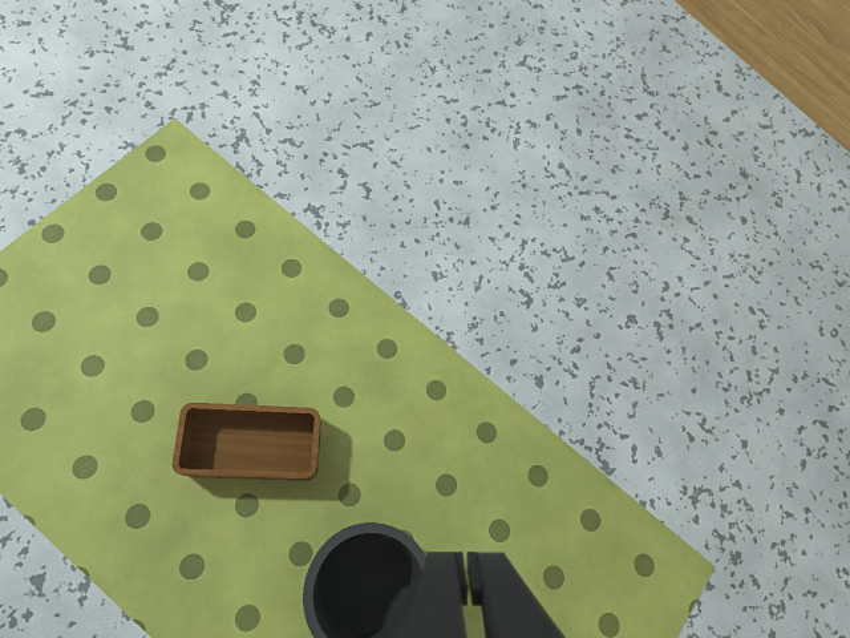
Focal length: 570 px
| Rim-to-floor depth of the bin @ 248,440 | 2.0 cm |
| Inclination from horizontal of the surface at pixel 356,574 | 0° |
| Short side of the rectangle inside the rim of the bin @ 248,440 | 3.2 cm |
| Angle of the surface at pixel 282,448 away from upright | 90° |
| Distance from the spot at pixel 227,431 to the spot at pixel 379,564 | 11.4 cm |
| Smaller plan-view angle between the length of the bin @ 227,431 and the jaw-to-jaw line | 1° |
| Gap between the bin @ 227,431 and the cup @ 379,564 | 3.2 cm |
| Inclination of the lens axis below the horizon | 70° |
